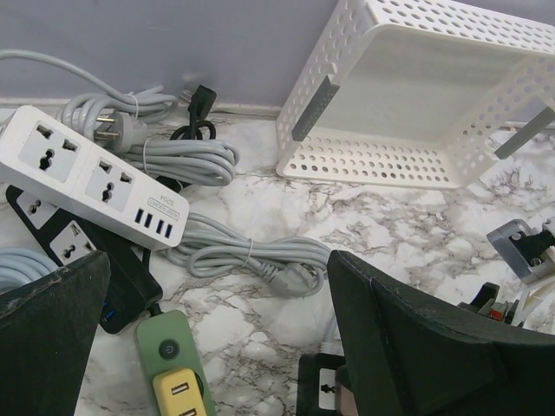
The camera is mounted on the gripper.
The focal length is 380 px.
Operator: Measuring x from the photo's centre, increasing to the right, is the white power strip seen at <42, 158>'s horizontal error negative or positive?
Robot: Negative.
Operator: What sign is the white perforated basket seen at <425, 69>'s horizontal offset from centre if leftward counts as positive, positive or negative?
Robot: Negative.
